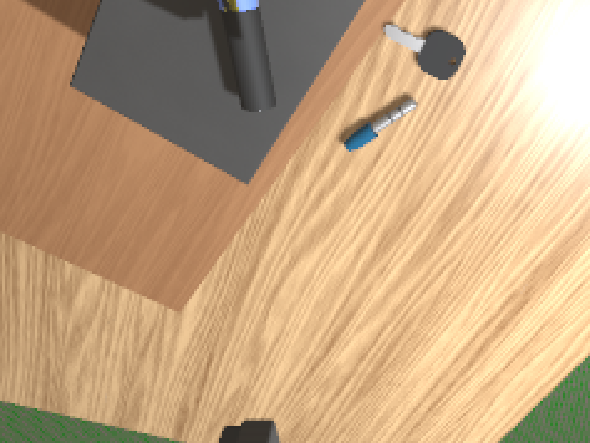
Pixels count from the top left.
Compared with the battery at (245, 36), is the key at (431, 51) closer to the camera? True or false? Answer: false
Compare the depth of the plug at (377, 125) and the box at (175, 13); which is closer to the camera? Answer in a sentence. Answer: In this photo, of the plug at (377, 125) and the box at (175, 13), the one closer to the camera is the box.
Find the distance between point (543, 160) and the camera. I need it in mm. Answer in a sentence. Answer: The z-distance from the camera to point (543, 160) is 319 millimeters.
